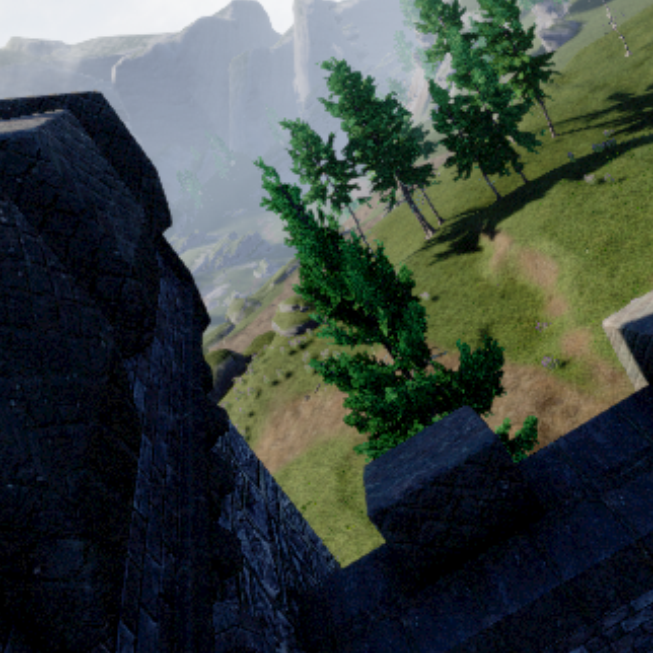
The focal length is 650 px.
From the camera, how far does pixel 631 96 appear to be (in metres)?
46.0

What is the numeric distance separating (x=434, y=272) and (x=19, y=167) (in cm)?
3691

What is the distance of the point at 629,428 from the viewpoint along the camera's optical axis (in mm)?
6906

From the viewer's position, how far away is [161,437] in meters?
4.90

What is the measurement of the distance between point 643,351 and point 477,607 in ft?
9.19

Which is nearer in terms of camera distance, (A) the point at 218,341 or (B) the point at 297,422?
(B) the point at 297,422

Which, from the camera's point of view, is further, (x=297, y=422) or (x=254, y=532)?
(x=297, y=422)

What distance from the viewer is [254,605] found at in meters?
6.31

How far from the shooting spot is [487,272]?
36.6m

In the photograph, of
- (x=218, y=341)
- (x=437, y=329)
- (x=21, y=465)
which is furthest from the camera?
(x=218, y=341)

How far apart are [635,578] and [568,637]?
0.76 meters

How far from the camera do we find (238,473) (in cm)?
782

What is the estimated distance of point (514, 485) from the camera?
21.3ft

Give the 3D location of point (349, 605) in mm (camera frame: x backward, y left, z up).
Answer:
(-7046, -157, -2595)

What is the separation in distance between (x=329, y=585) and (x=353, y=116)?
35625mm

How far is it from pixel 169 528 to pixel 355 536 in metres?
24.7

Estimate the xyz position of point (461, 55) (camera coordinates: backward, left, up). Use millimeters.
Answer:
(-36755, -7823, 15993)

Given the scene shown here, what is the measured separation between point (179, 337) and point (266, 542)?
8.03 ft

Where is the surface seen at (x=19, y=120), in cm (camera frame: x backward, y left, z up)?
(-486, 253, 169)

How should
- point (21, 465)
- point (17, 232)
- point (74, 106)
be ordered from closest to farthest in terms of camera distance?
point (21, 465)
point (17, 232)
point (74, 106)

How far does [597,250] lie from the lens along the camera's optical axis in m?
30.9

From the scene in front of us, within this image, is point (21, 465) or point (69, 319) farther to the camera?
point (69, 319)

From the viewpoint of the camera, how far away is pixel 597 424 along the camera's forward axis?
23.4 ft
